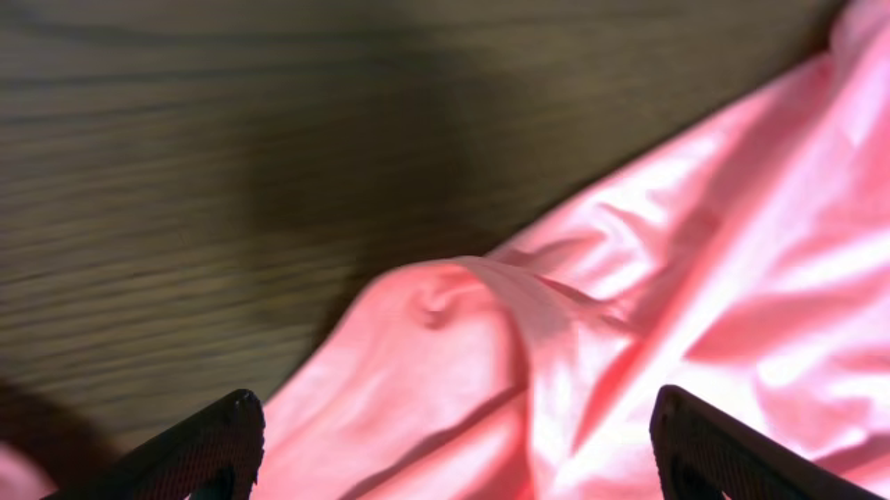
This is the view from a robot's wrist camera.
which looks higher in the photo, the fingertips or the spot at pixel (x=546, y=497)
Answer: the fingertips
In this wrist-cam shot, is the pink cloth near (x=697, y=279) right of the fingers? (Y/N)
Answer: Y
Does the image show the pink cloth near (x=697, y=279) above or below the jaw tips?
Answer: above
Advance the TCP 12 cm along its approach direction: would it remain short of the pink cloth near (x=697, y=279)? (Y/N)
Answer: N
